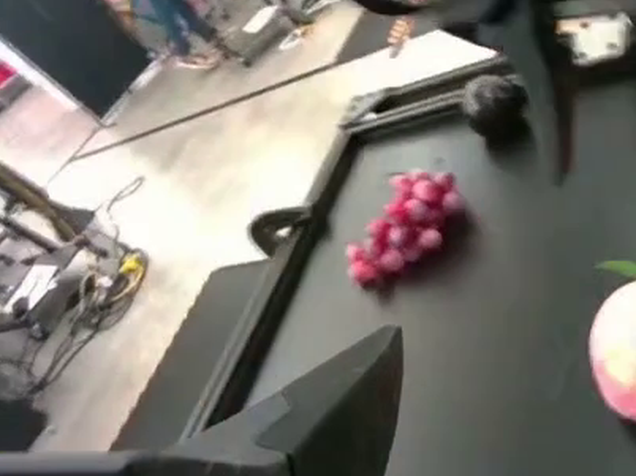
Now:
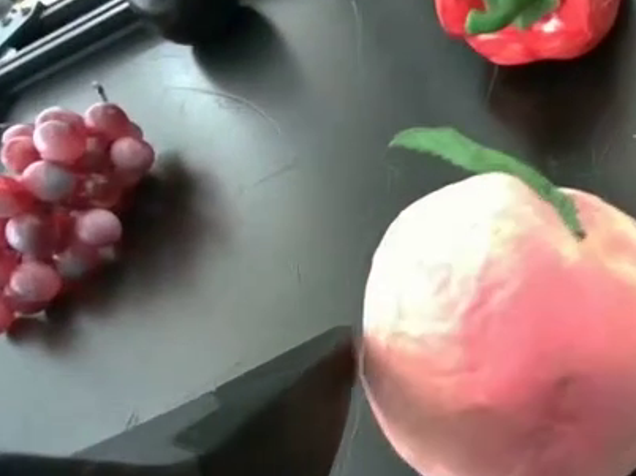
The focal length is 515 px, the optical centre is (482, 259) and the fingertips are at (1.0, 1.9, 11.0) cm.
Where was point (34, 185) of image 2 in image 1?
[411, 211]
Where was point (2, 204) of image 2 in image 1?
[394, 218]
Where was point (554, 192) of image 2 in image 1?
out of view
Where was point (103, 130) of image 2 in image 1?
[443, 186]
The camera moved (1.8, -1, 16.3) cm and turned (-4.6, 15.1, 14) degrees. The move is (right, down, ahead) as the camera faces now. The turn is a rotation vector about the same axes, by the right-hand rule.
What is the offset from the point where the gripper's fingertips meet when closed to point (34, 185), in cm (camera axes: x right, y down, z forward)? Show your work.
In image 1: (411, 211)
Lens distortion: small
With the camera's turn undone = (411, 211) rotated by (4.6, -15.1, -14) degrees = (248, 202)
Shift in x = 248 - 34 = 214 px
Pixels from centre = 248 - 482 = -234 px
Depth = (focal length * move right - pixels from centre * move ahead) / shift = (515 * 1.8 - (-234) * 16.3) / 214 = (927 - (-3814.2)) / 214 = 4741.2 / 214 = 22.2 cm
Right of the camera ~ -19.6 cm
Down from the camera ~ -3.2 cm
From the fingertips = (right, down, depth) - fingertips = (-19.6, -3.2, 22.2) - (1.0, 1.9, 11.0) = (-20.6, -5.1, 11.2) cm
Would closing now pinch that exact spot? no
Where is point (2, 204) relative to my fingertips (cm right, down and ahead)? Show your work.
In image 1: (394, 218)
Lens distortion: small
With the camera's turn undone = (394, 218) rotated by (4.6, -15.1, -14) degrees = (230, 213)
Shift in x = 230 - 2 = 228 px
Pixels from centre = 230 - 482 = -252 px
Depth = (focal length * move right - pixels from centre * move ahead) / shift = (515 * 1.8 - (-252) * 16.3) / 228 = (927 - (-4107.6)) / 228 = 5034.6 / 228 = 22.1 cm
Right of the camera ~ -20.9 cm
Down from the camera ~ -2.4 cm
From the fingertips = (right, down, depth) - fingertips = (-20.9, -2.4, 22.1) - (1.0, 1.9, 11.0) = (-21.9, -4.3, 11.1) cm
Would closing now pinch that exact spot? no
